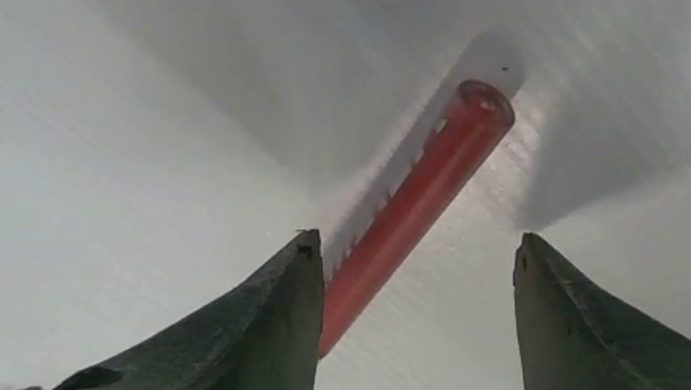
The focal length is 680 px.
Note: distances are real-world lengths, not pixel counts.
Say how far the spot at pixel x=367, y=242 is from the spot at pixel x=457, y=209. Tell me briefly.
Answer:
Around 0.9 inches, point to point.
Which is farther out, the spot at pixel x=620, y=13 or the spot at pixel x=331, y=345? Answer in a sentence.
Answer:
My answer is the spot at pixel x=331, y=345.
Depth to the spot at pixel x=457, y=209, please. Answer in a sentence.
Answer:
The spot at pixel x=457, y=209 sits about 6.1 inches away.
the depth at the spot at pixel x=624, y=376? Answer in a sentence.
Answer:
The camera is 2.8 inches from the spot at pixel x=624, y=376.
how far the spot at pixel x=620, y=13 from the spot at pixel x=624, y=376
Answer in a sentence.
Answer:
I'd say 2.7 inches.
